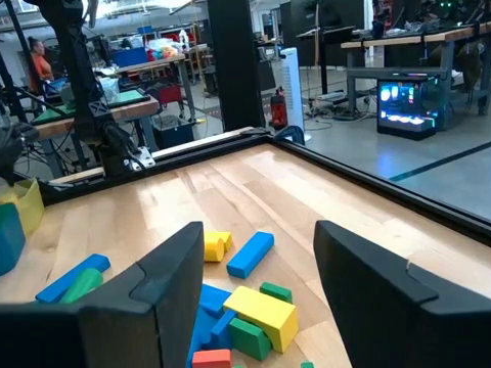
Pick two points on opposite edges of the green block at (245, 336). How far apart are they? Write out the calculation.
Physical span ≈ 3.8 cm
Edge pixels: (229, 329), (270, 349)
Apparent span = √((270 − 229)² + (349 − 329)²) = 46 px
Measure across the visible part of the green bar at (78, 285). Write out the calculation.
Physical span ≈ 4.9 cm
Edge pixels: (62, 296), (100, 272)
Apparent span = √((100 − 62)² + (296 − 272)²) = 45 px
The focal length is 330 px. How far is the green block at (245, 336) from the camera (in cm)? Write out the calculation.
Distance = focal length × physical span ÷ apparent span = 330 × 3.8 ÷ 46 = 27.3 cm
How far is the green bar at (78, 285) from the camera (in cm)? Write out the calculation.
Distance = focal length × physical span ÷ apparent span = 330 × 4.9 ÷ 45 = 35.9 cm
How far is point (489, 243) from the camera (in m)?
0.355
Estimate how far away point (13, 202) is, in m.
0.565
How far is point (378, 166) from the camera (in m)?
2.730
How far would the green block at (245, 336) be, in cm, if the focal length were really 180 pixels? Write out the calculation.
Distance = focal length × physical span ÷ apparent span = 180 × 3.8 ÷ 46 = 14.9 cm
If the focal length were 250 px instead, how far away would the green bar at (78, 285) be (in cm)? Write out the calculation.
Distance = focal length × physical span ÷ apparent span = 250 × 4.9 ÷ 45 = 27.2 cm
